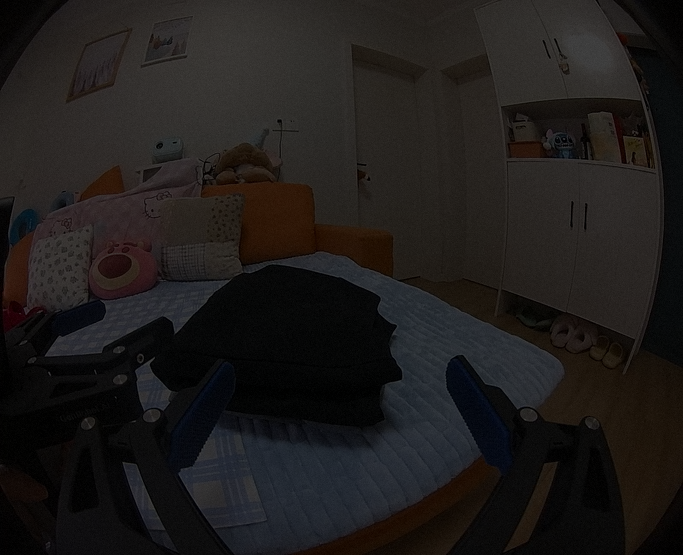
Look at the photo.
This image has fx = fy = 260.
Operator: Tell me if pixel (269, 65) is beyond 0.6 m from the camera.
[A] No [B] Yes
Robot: B
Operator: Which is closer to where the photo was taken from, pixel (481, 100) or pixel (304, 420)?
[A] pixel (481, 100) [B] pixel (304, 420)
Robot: B
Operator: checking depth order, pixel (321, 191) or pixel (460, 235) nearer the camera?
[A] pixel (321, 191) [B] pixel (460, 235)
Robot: A
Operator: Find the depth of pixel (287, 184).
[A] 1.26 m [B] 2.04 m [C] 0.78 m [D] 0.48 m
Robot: A
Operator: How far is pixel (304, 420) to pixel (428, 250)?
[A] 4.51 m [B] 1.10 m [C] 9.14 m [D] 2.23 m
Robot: D
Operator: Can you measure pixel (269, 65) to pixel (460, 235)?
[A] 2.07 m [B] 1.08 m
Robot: A
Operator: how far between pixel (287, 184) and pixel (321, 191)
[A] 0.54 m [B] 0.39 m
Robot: B
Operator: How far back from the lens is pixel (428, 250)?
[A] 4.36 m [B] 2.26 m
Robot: B
